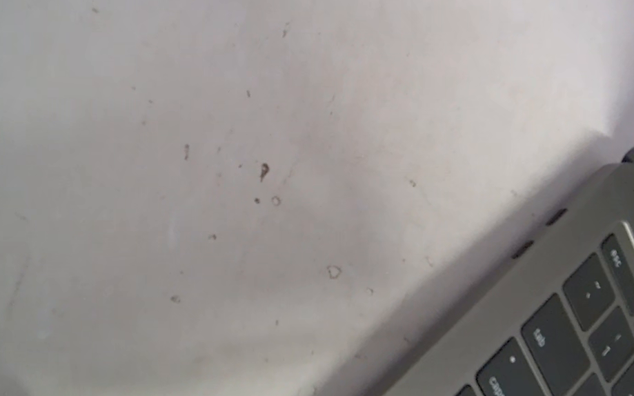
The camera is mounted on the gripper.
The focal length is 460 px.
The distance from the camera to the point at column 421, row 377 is 12 cm.
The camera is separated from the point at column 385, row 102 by 12 cm.
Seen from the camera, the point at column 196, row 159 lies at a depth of 10 cm.
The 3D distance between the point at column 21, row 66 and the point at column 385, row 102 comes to 8 cm.
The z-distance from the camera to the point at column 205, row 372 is 11 cm.
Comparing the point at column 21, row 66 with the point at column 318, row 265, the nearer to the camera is the point at column 21, row 66.
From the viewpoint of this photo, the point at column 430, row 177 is 13 cm away.
